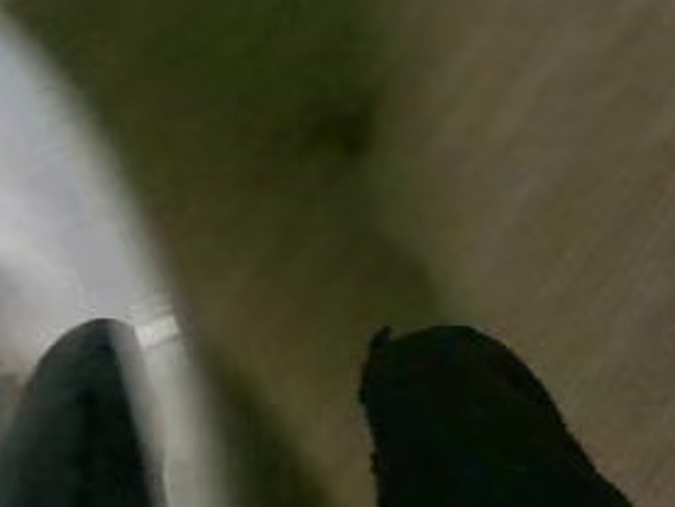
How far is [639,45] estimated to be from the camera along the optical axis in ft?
0.384

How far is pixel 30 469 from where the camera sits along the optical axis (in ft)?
0.233

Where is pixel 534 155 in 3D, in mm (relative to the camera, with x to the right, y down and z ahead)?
(22, -11, 119)

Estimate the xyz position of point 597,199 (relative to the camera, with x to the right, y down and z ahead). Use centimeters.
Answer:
(2.8, -0.6, 11.4)

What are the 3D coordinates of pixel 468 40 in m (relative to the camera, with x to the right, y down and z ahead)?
(0.016, -0.026, 0.126)

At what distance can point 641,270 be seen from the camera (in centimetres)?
11.0

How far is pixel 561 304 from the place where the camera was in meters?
0.113

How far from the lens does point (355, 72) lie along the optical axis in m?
0.132

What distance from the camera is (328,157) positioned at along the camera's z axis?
0.130m

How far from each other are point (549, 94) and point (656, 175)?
0.052 ft

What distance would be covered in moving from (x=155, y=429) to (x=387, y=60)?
0.066m

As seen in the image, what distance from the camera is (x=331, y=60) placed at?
13.4 cm

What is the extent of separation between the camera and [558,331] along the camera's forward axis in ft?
0.366

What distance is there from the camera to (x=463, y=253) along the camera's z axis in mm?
119
